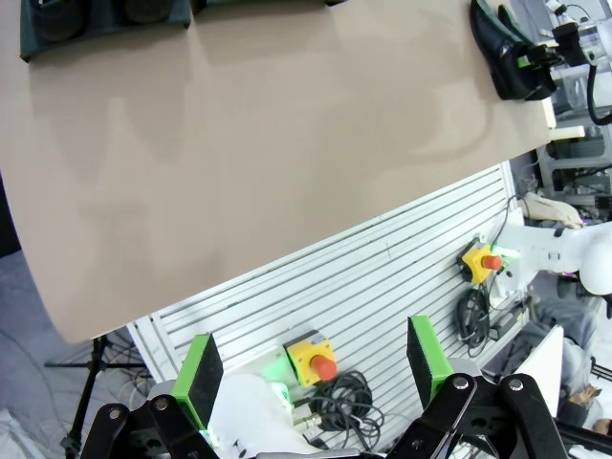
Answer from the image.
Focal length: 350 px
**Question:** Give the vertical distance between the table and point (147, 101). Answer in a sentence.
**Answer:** It's 0.0 centimetres up.

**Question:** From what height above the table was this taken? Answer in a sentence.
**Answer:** It's 44.3 centimetres up.

